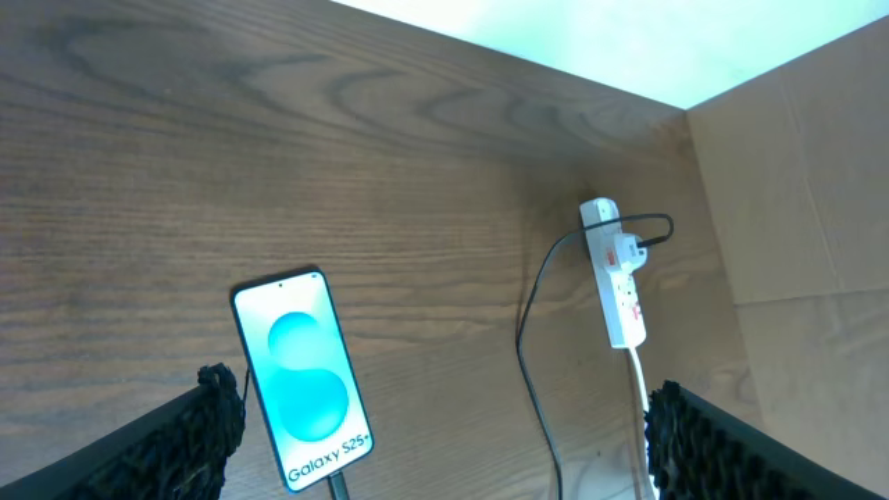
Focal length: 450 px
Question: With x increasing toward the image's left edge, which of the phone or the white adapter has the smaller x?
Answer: the white adapter

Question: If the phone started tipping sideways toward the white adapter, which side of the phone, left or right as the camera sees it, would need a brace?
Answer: right

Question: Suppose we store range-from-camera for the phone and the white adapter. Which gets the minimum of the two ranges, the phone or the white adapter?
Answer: the phone

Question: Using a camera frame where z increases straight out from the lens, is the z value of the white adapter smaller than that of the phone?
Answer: no

